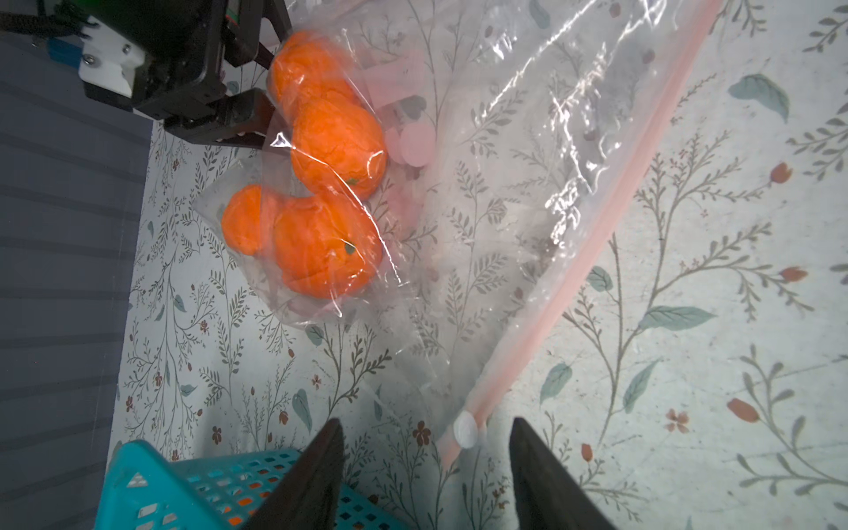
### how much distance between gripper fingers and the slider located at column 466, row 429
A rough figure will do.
4 inches

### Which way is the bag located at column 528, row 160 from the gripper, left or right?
Right

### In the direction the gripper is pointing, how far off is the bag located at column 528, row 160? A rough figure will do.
5 inches

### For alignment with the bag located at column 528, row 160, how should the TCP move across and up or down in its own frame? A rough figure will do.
Right: 3 inches, up: 2 inches

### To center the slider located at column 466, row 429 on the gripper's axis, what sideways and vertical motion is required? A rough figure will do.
Right: 1 inch / down: 3 inches

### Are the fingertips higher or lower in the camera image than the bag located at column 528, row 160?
Lower

